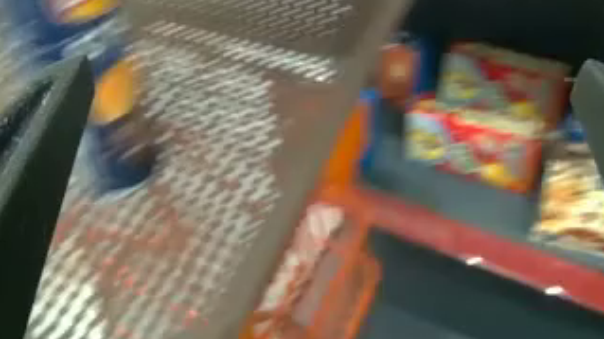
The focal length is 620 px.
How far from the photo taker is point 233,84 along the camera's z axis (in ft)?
1.64

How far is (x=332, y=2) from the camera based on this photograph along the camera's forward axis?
0.48 m

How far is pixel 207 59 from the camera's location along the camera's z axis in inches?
20.34

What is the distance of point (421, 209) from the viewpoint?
73.2 centimetres

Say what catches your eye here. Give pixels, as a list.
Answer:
- can (82, 31)
